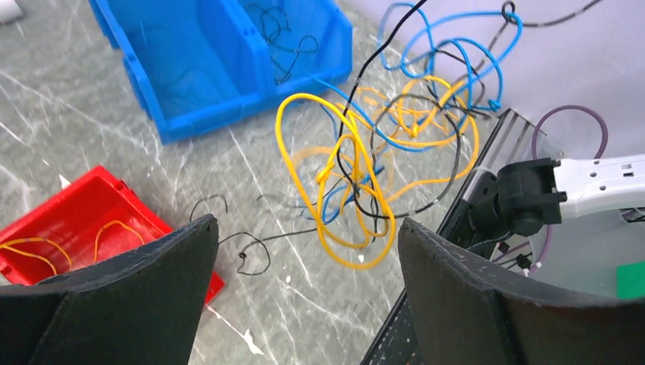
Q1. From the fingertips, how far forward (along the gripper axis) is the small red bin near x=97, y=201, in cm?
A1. Approx. 13.1 centimeters.

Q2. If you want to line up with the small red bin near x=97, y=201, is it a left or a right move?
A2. My answer: left.

